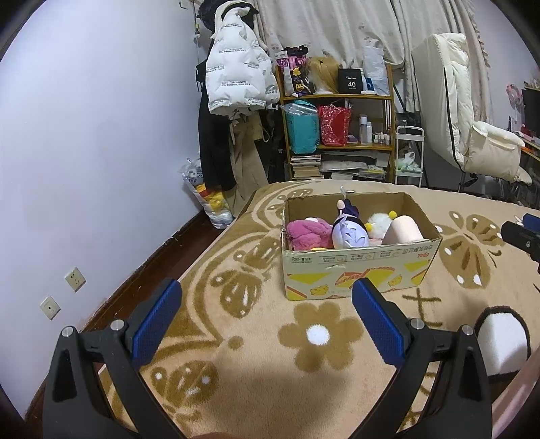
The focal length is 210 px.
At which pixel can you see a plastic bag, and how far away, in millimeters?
(206, 199), 1249 millimeters

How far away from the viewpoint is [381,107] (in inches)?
44.59

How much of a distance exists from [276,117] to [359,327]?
1311 millimetres

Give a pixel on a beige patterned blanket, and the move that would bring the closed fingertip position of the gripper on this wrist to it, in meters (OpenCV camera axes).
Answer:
(256, 381), offset (-0.013, 0.165, 0.070)

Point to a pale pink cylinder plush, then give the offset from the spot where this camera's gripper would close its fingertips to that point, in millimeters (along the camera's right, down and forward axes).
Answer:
(403, 231), offset (190, -19, 115)

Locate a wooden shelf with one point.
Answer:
[360, 147]

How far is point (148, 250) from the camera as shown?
1038 mm

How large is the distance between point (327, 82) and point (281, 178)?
0.712 metres

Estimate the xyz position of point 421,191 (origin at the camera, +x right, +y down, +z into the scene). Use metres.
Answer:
(0.528, -0.099, 0.566)

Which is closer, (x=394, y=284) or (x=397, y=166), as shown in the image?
(x=394, y=284)

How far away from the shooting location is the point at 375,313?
0.254 ft

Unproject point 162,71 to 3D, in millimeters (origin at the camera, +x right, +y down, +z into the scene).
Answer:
(-634, -903, 897)

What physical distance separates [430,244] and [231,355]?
318mm

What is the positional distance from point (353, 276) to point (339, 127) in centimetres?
109.8

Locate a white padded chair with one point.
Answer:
[473,134]

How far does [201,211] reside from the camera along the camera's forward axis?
1432 millimetres

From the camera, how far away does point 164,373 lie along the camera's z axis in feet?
0.706

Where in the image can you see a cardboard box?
(357,274)

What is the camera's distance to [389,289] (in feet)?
0.943

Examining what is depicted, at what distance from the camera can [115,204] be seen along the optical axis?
0.818 m

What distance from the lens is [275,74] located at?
1006 mm

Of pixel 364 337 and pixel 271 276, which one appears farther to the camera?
pixel 271 276

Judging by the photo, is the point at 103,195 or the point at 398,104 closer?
the point at 103,195
